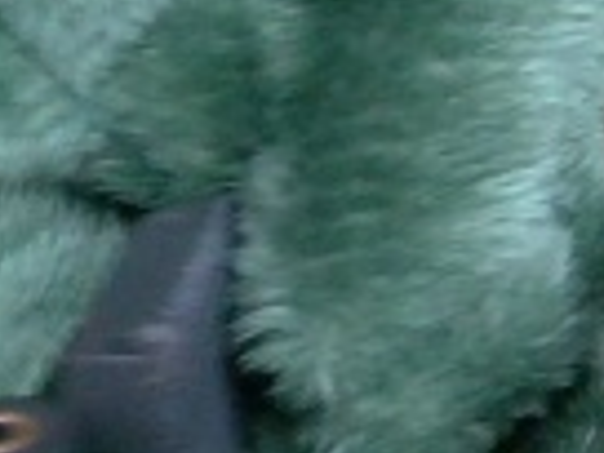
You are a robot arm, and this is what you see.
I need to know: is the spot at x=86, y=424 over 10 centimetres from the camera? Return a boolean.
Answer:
False
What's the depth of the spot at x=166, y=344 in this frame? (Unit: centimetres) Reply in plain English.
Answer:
The spot at x=166, y=344 lies at roughly 7.6 centimetres from the camera.
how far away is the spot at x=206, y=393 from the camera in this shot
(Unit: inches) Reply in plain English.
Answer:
The estimated depth of the spot at x=206, y=393 from the camera is 3.4 inches.
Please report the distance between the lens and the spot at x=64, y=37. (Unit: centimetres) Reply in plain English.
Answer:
The z-distance from the camera to the spot at x=64, y=37 is 11.2 centimetres.
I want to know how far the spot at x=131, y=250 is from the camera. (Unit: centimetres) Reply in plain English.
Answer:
The spot at x=131, y=250 appears at a camera distance of 9.1 centimetres.
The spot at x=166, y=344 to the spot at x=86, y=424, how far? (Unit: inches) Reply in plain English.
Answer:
The 3D distance between the spot at x=166, y=344 and the spot at x=86, y=424 comes to 0.3 inches.
